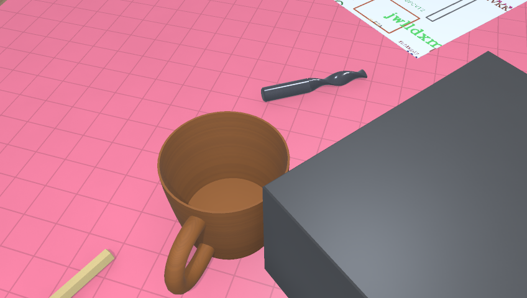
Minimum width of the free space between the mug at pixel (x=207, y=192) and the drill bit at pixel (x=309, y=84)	7.5 cm
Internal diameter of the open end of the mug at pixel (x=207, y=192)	7.0 cm
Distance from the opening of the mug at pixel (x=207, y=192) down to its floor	5.6 cm
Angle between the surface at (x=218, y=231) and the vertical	5°
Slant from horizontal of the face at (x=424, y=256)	0°
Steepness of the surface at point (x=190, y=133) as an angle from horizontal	86°
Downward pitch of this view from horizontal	49°
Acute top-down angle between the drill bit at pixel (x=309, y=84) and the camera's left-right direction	16°
